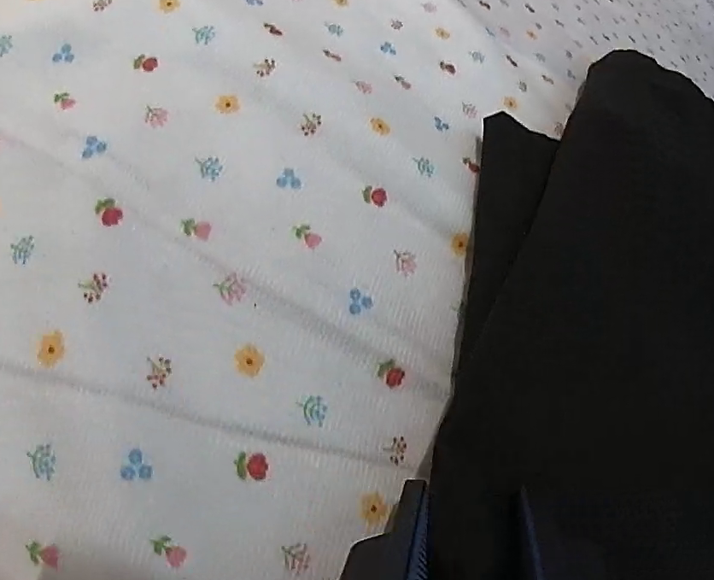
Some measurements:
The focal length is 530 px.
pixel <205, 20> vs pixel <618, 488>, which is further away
Pixel <205, 20>.
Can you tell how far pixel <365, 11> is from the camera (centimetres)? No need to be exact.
20 cm.
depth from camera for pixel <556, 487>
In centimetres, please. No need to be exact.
13 cm.
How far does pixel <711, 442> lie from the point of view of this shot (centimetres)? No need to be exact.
15 cm.
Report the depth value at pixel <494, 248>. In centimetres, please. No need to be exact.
17 cm.
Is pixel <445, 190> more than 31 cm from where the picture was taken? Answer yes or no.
No.
